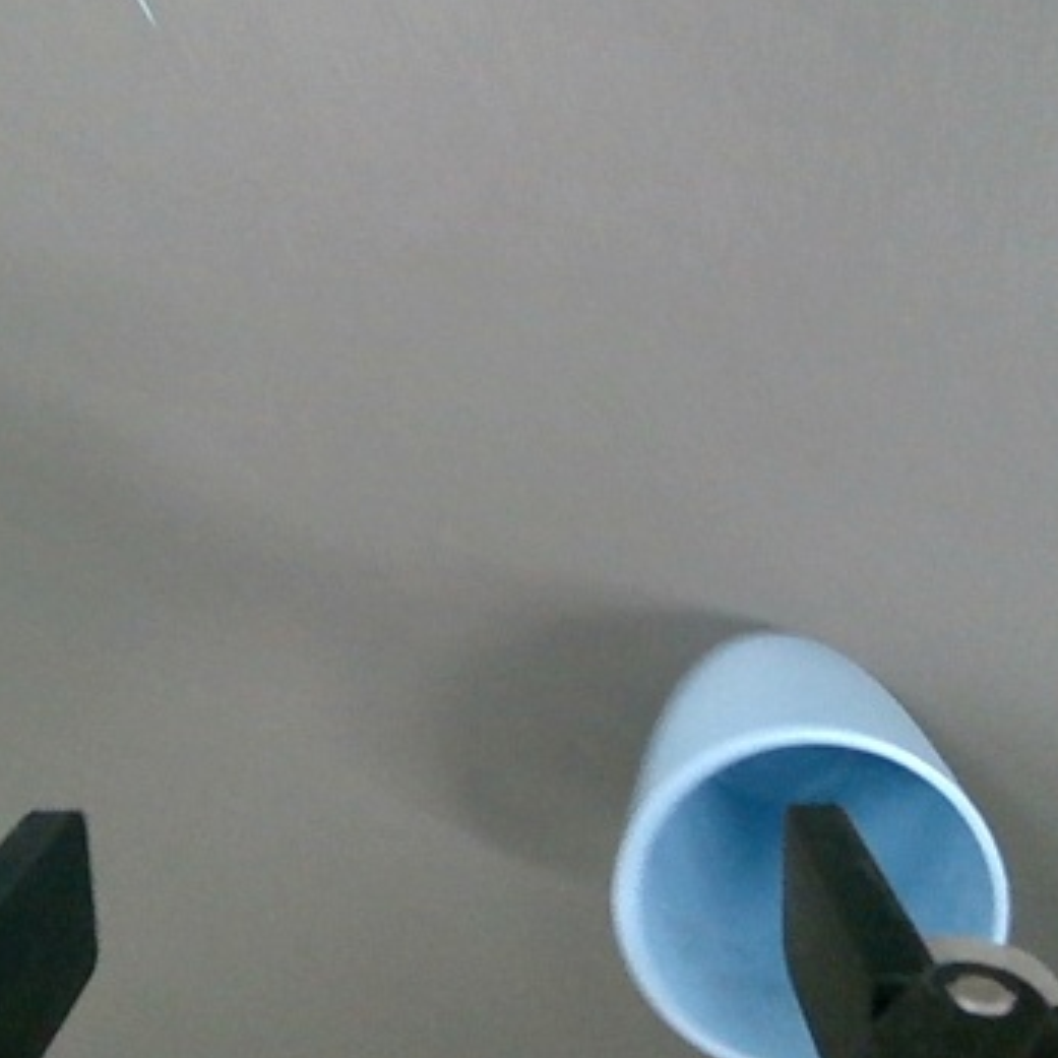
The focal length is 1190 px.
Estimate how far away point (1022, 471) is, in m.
0.32
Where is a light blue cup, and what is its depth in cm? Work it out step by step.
Location: (772, 727)
Opposite edges: (623, 951), (930, 748)
Size in the image = sqrt((930 - 623)^2 + (951 - 748)^2) = 368 px
Physical size: about 8.0 cm
Depth = focal length * physical size / size in the image = 1190 * 8.0 / 368 = 25.9 cm
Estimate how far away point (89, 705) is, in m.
0.37
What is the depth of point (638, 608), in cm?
33.9
